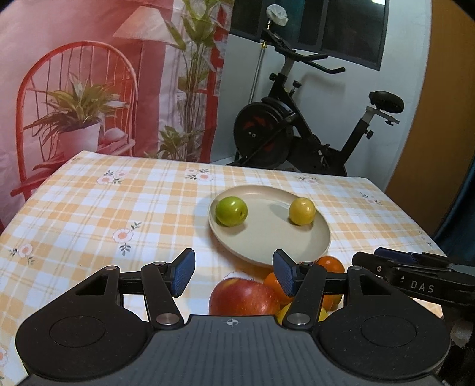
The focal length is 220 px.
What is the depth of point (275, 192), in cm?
41.5
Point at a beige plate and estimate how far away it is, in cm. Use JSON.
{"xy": [297, 249], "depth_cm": 31.8}
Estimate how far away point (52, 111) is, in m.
0.392
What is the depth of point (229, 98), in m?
1.518
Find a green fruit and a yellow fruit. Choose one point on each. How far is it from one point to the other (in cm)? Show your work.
Green fruit: pixel (231, 211), depth: about 31.9 cm
Yellow fruit: pixel (302, 211), depth: about 35.1 cm
Offset across the image: about 11.6 cm
Depth offset = 35.1 - 31.9 = 3.2 cm
Straight-line distance = sqrt(offset across the image^2 + depth offset^2) = sqrt(11.6^2 + 3.2^2) = 12.0 cm
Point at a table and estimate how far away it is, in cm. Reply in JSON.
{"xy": [104, 214], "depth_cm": 32.0}
